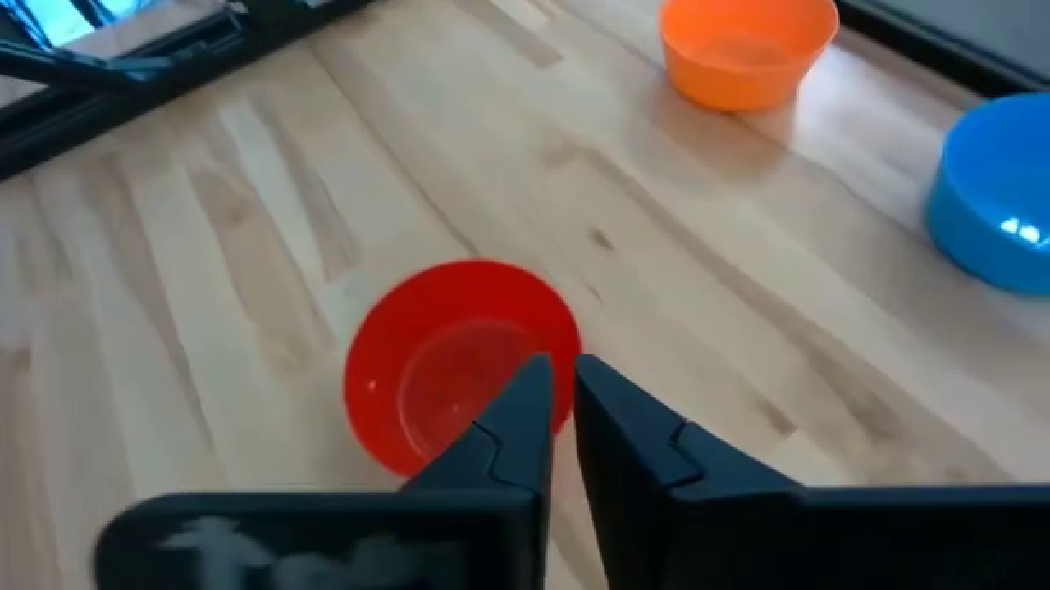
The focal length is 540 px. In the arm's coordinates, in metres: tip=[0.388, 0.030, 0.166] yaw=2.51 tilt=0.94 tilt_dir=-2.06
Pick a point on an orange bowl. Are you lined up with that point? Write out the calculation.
Orange bowl: at (745, 46)
Spot straight below the gripper: (613, 524)
Gap right in the picture ≈ 0.131 m
Gap up in the picture ≈ 0.340 m
Picture right, in the arm's axes = (cos(yaw), sin(yaw)) = (cos(2.51), sin(2.51)) = (-0.807, 0.590)
Picture up, in the arm's axes = (-sin(yaw), cos(yaw)) = (-0.590, -0.807)
Move = gap right * picture right + gap up * picture up = 0.131 * (-0.807, 0.590) + 0.340 * (-0.590, -0.807) = (-0.306, -0.197) m
Goal = tip + move = (0.388, 0.030) + (-0.306, -0.197) = (0.082, -0.167) m
Distance to move = sqrt((-0.306)^2 + (-0.197)^2) = 0.364 m
Lined up (within 0.02 m)? 0.364 >= 0.02, so no
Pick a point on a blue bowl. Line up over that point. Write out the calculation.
Blue bowl: at (972, 215)
Spot straight below the gripper: (613, 524)
Gap right in the picture ≈ 0.196 m
Gap up in the picture ≈ 0.137 m
Picture right, in the arm's axes = (cos(yaw), sin(yaw)) = (cos(2.51), sin(2.51)) = (-0.807, 0.590)
Picture up, in the arm's axes = (-sin(yaw), cos(yaw)) = (-0.590, -0.807)
Move = gap right * picture right + gap up * picture up = 0.196 * (-0.807, 0.590) + 0.137 * (-0.590, -0.807) = (-0.239, 0.005) m
Goal = tip + move = (0.388, 0.030) + (-0.239, 0.005) = (0.149, 0.035) m
Distance to move = sqrt((-0.239)^2 + 0.005^2) = 0.239 m
Already lined up (within 0.02 m)? 0.239 >= 0.02, so no
